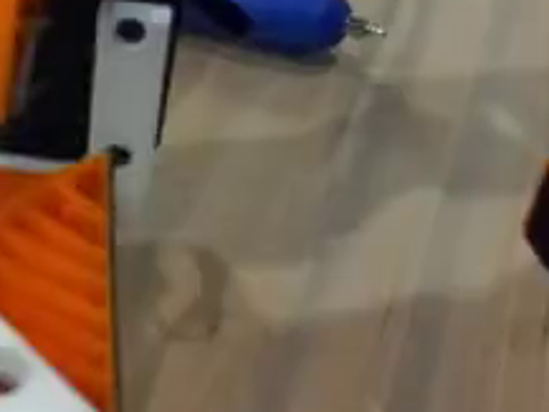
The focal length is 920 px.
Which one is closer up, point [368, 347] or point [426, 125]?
point [368, 347]
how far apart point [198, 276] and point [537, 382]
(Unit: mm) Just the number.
140
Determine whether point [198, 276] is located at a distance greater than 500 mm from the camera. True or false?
false
